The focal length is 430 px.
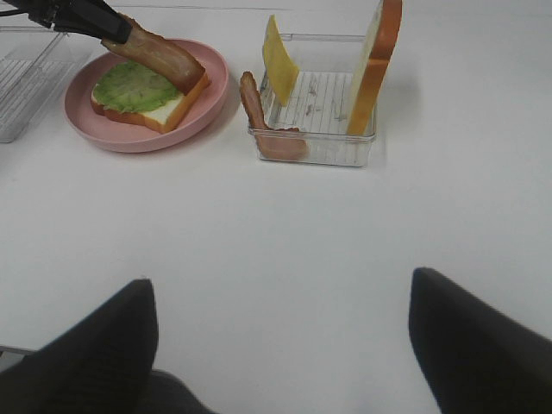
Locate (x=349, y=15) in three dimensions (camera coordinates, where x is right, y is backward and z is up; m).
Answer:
(0.113, -0.669, 0.270)

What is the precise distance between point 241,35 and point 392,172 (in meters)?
0.339

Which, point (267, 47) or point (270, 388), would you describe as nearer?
point (270, 388)

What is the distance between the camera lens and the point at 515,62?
0.567m

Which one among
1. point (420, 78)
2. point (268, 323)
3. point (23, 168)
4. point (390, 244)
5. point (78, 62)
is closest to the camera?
point (268, 323)

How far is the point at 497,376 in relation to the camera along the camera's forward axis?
7.8cm

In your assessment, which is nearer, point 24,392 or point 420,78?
point 24,392

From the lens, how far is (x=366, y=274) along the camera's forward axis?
15.11 inches

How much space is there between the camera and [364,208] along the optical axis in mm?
432

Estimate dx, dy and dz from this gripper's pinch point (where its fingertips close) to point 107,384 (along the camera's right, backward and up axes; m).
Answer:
(-0.035, 0.032, -0.008)

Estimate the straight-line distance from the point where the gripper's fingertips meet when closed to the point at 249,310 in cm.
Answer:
26.0

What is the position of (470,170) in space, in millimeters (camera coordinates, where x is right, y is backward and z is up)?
(203, -454, 22)

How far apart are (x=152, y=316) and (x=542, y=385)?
0.088m

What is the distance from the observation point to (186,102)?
53.2 cm

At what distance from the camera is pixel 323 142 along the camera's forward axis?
443mm

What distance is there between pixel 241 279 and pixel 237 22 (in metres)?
0.450

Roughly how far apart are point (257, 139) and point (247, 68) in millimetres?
185

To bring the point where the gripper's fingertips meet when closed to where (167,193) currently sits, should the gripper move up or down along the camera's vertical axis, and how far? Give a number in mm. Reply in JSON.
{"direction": "up", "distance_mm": 29}

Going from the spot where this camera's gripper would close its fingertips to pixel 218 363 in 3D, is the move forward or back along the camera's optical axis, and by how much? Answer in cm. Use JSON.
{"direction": "forward", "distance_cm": 22.3}

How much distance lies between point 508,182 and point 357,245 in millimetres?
174

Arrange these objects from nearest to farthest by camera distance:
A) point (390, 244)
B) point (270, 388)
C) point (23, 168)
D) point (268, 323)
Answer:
point (270, 388) → point (268, 323) → point (390, 244) → point (23, 168)

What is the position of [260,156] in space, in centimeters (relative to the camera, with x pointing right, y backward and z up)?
(-1.8, -47.8, 3.9)

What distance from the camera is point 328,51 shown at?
1.857 ft

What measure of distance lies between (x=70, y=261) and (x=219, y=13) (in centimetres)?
46.7

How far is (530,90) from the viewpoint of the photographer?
1.739ft

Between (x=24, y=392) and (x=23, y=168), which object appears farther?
(x=23, y=168)

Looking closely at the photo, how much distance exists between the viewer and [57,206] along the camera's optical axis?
0.460m
